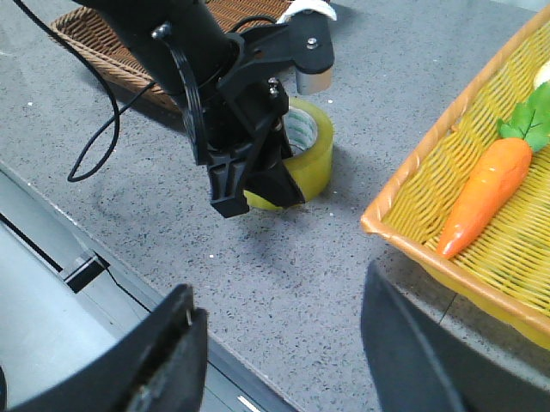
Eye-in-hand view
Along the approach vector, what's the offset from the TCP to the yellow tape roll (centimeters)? about 31.0 centimetres
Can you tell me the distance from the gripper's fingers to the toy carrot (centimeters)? about 30.5 centimetres
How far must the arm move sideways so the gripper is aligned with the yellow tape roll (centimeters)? right by 2.9 centimetres
